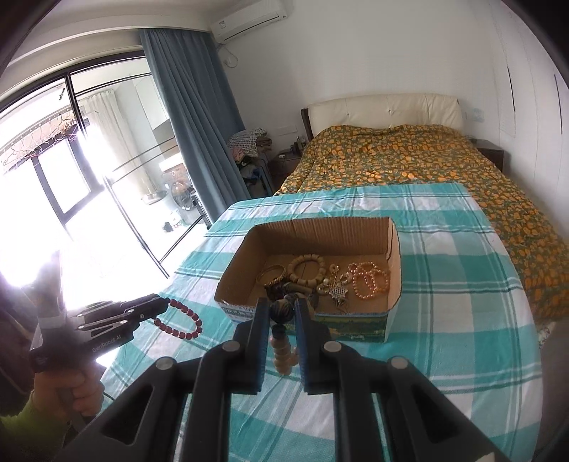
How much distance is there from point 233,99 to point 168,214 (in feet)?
5.862

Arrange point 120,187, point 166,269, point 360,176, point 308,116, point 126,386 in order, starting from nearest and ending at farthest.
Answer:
point 126,386 → point 360,176 → point 166,269 → point 308,116 → point 120,187

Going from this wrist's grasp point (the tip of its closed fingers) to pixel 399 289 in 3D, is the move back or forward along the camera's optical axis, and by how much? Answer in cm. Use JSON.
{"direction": "forward", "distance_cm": 12.6}

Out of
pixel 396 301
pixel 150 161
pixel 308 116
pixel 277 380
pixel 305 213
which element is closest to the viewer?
pixel 396 301

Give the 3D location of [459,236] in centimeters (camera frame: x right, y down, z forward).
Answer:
(40.0, -2.2, 36.6)

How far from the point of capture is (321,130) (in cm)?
202.6

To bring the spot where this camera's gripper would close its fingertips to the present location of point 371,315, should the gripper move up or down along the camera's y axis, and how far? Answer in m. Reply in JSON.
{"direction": "down", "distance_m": 0.047}

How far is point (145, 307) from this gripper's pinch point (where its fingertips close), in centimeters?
16.2

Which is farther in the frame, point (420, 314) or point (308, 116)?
point (308, 116)

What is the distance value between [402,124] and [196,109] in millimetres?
1934

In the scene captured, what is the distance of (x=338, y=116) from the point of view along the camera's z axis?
6.117 feet

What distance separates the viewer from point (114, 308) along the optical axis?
0.195 metres

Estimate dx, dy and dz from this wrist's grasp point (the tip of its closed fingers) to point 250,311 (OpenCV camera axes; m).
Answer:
(-0.046, 0.063, 0.192)

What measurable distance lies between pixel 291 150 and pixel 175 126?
1394 mm

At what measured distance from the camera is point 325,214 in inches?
23.37

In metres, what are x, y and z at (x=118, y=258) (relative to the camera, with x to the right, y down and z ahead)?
(-2.212, 0.166, 2.395)

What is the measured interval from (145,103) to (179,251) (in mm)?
2084

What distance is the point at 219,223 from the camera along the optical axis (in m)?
0.772

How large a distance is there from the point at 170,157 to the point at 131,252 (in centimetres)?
134.1

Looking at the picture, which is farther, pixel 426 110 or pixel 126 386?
pixel 426 110

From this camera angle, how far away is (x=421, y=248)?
38.6cm

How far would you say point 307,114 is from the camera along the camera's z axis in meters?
2.046

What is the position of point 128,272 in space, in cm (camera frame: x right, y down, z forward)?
(-186.7, 32.3, 220.3)

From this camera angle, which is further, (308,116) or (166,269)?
(308,116)

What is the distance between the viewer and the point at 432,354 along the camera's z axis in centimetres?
22.9

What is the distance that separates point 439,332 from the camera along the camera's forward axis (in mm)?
248

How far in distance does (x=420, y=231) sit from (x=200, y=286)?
0.547 meters
